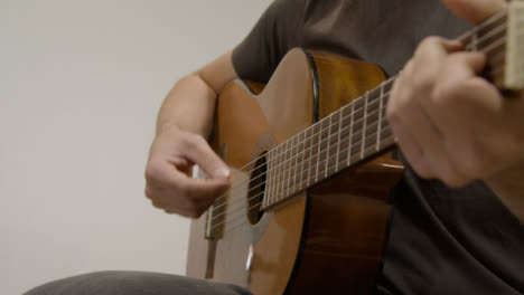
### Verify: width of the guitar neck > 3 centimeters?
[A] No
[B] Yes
B

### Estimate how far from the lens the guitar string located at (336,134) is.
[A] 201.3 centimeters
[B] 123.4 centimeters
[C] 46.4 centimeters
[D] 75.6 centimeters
D

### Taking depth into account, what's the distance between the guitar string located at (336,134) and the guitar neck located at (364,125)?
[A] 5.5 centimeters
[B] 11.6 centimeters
A

